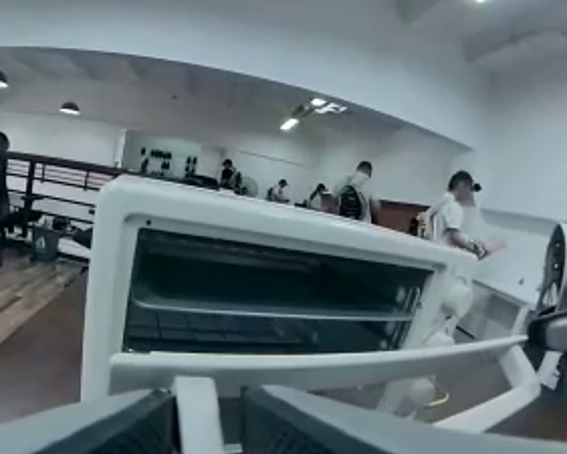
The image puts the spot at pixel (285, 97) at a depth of 4.67m.
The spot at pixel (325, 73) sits 2.96m from the camera.
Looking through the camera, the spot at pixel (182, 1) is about 2.50m away.
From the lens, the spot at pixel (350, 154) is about 4.94m away.
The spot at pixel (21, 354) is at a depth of 0.30m.
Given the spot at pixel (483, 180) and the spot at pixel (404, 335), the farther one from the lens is the spot at pixel (483, 180).
